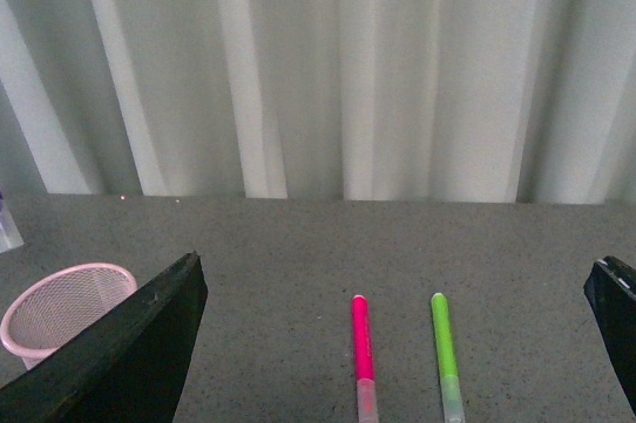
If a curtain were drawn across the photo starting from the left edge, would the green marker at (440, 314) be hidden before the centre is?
No
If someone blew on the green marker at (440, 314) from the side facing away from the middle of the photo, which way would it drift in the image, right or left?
Left
